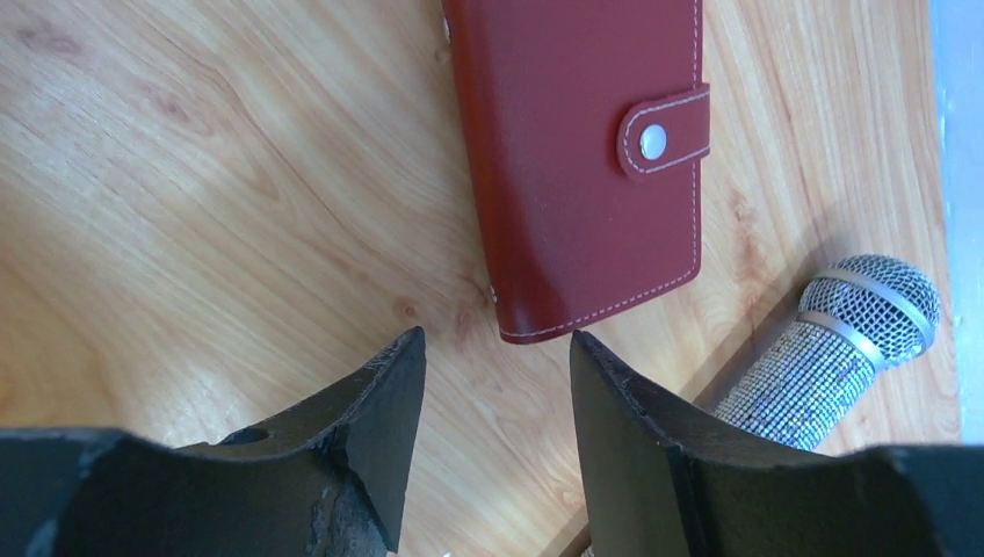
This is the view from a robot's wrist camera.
Prompt: In the camera image, if the gripper moves a little to the right, is it moving away from or toward the microphone?
Response: toward

Prompt: Of left or right, which half of the picture contains the microphone?
Response: right

